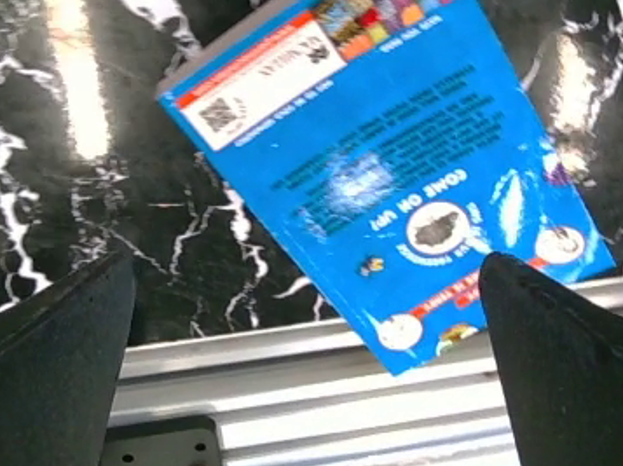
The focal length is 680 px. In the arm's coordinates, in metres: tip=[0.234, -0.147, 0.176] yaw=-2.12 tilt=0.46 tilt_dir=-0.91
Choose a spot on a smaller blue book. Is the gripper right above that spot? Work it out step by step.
Smaller blue book: at (363, 112)
Spot straight below the gripper: (256, 78)
Offset right in the picture ≈ 0.046 m
Offset up in the picture ≈ -0.016 m
Picture right, in the arm's axes = (cos(yaw), sin(yaw)) = (cos(-2.12), sin(-2.12)) = (-0.522, -0.853)
Picture up, in the arm's axes = (-sin(yaw), cos(yaw)) = (0.853, -0.522)
Move = offset right × picture right + offset up × picture up = 0.046 × (-0.522, -0.853) + (-0.016) × (0.853, -0.522) = (-0.038, -0.031) m
New position = tip + move = (0.234, -0.147) + (-0.038, -0.031) = (0.196, -0.178) m
Length of the move = √((-0.038)² + (-0.031)²) = 0.049 m
Lined up (within 0.02 m)? 0.049 ≥ 0.02, so no
